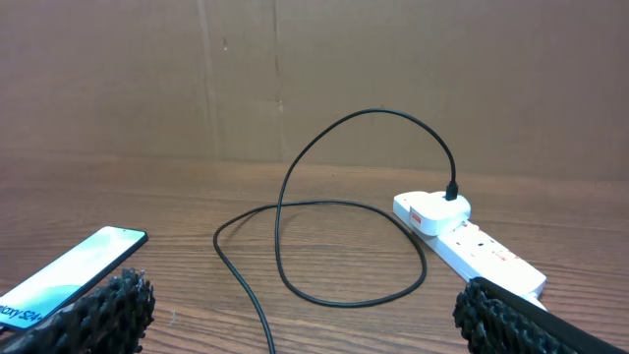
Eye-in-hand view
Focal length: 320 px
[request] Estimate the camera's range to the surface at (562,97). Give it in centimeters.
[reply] Close to 52.5 cm.
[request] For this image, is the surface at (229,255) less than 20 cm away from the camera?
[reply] no
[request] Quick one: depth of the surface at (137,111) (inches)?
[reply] The depth is 26.4 in.
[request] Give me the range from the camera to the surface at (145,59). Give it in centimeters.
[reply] The surface at (145,59) sits about 62.1 cm away.
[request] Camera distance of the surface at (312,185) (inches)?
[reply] Close to 22.2 in.
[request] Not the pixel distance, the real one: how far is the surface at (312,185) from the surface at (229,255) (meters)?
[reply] The distance is about 0.212 m.
